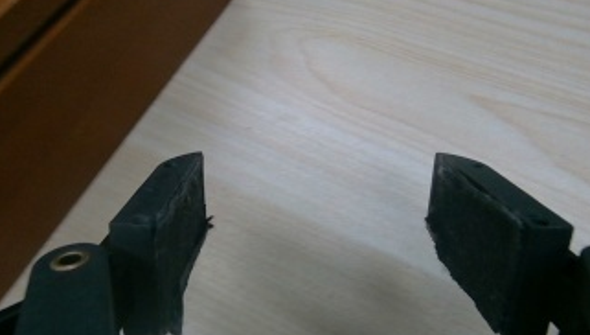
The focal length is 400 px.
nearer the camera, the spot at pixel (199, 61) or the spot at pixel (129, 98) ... the spot at pixel (129, 98)
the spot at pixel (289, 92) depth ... 154mm
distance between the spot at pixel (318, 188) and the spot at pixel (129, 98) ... 74mm
